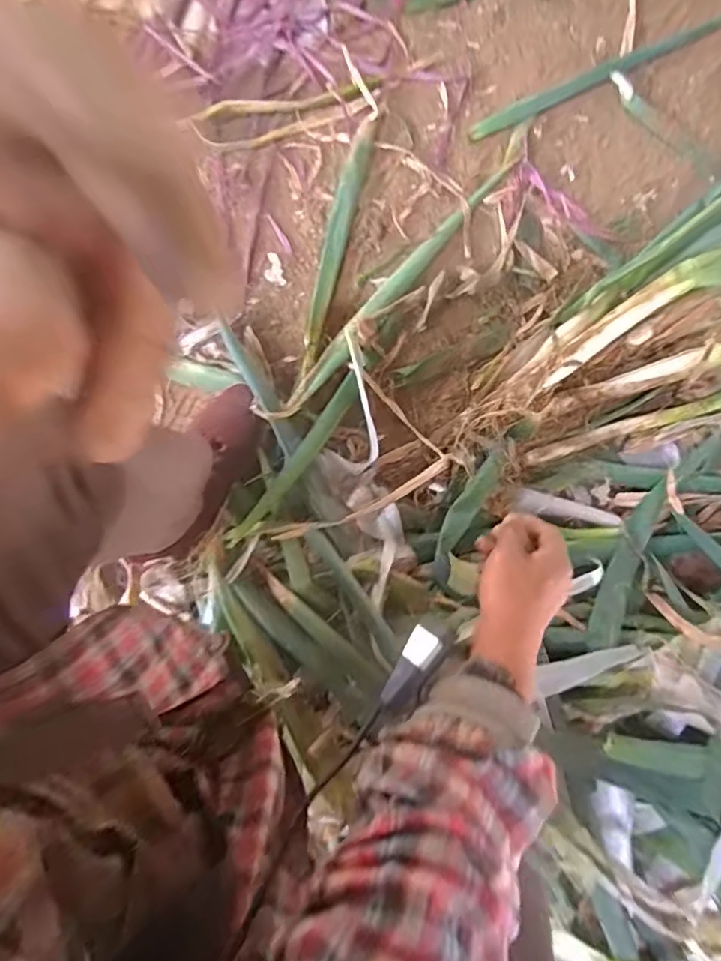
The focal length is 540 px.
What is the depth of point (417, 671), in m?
0.366
